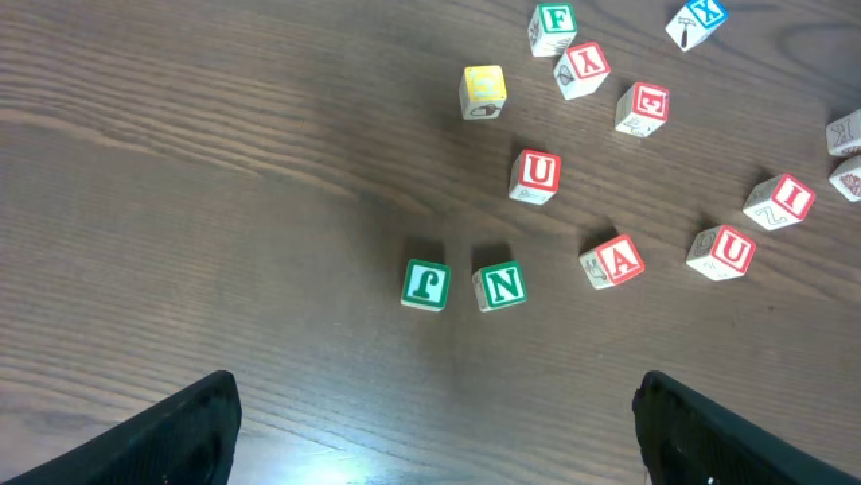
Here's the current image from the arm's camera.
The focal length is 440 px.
Question: If you had to point to where the block @ x=611, y=263 isn't, would you point right or left of centre?
Options: left | right
Answer: left

Question: Splitting the photo down the middle, which half would be wrong to throw away if the block @ x=611, y=263 is needed, right or left?
Options: left | right
Answer: right

